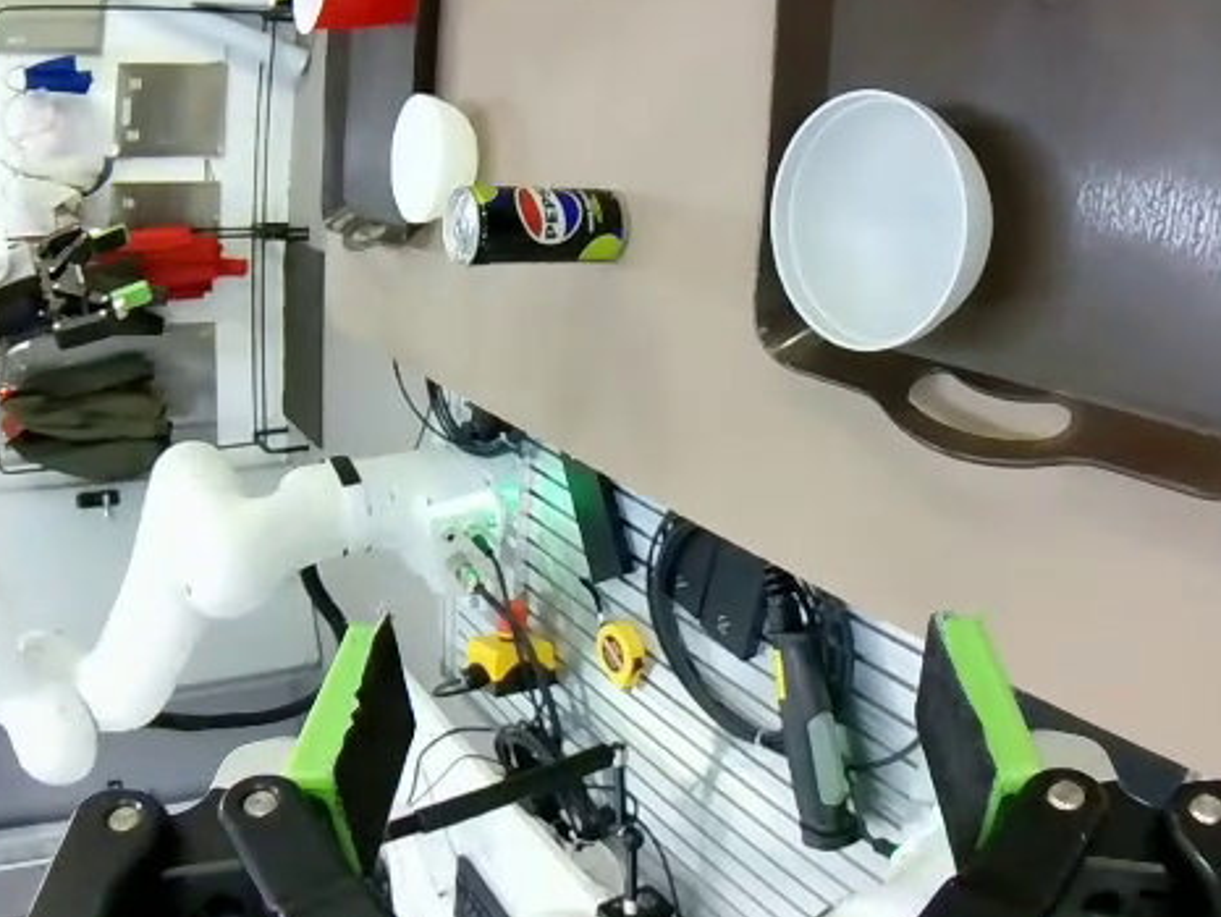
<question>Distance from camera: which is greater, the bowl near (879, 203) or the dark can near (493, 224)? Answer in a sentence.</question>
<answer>Of the bowl near (879, 203) and the dark can near (493, 224), the one farther from the camera is the dark can.</answer>
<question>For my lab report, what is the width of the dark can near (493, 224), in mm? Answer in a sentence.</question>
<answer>Side to side, the width of the dark can near (493, 224) is about 47 mm.</answer>
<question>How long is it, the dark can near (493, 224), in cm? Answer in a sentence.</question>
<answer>The estimate for the length of the dark can near (493, 224) is 12.1 cm.</answer>
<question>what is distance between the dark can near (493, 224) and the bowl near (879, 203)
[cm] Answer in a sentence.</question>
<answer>distance from the dark can near (493, 224) to the bowl near (879, 203) is roughly 24.4 cm</answer>
